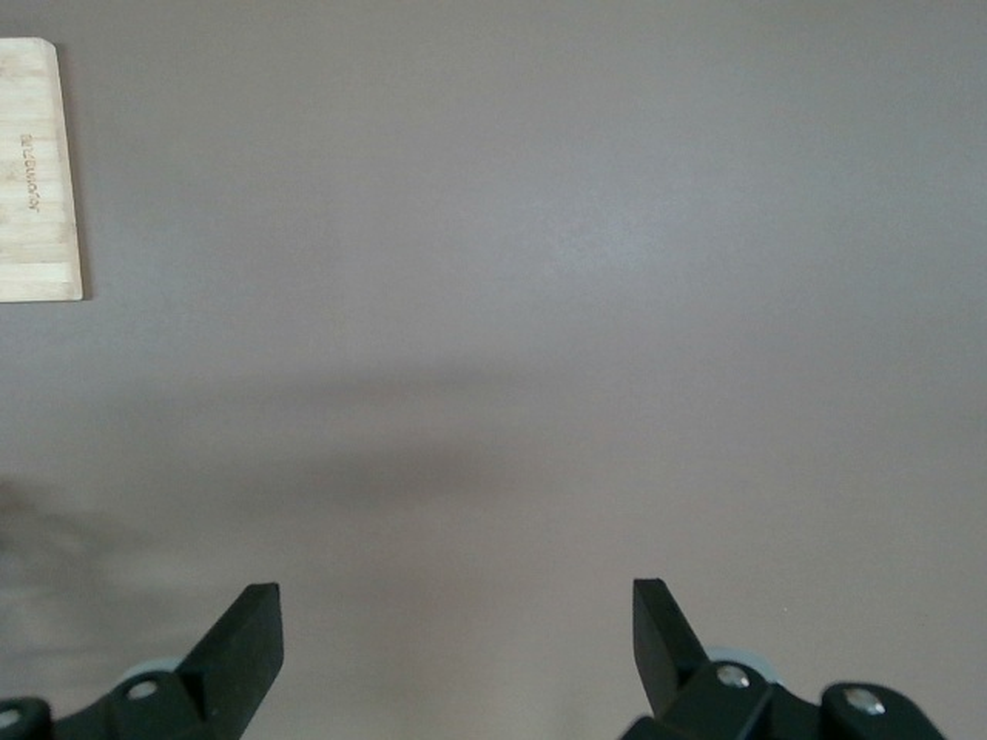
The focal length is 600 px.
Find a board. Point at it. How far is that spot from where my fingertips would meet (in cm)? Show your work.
Where the fingertips would meet: at (458, 589), depth ≈ 16.4 cm
Board: at (39, 242), depth ≈ 57.2 cm
Forward = object depth - fingertip depth = 57.2 - 16.4 = 40.8 cm
Right of the fingertips ≈ -43.2 cm
Down from the fingertips ≈ -18.5 cm
Total distance = sqrt(forward^2 + right^2 + down^2) = sqrt(40.8^2 + (-43.2)^2 + (-18.5)^2) = 62.2 cm
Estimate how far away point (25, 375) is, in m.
0.60
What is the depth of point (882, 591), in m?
0.61
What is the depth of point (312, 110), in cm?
56.3
